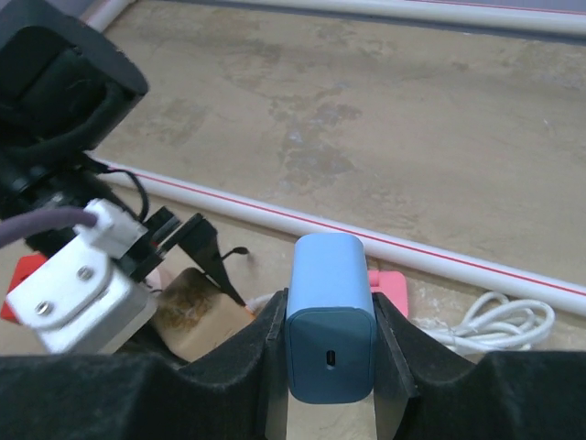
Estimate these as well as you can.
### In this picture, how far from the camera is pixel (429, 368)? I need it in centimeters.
about 7.1 cm

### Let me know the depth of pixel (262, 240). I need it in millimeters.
about 440 mm

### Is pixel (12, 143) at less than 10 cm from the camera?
no

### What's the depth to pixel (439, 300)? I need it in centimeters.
about 36.0 cm

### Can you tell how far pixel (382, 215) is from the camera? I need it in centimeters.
about 42.0 cm

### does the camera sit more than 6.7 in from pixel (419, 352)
no

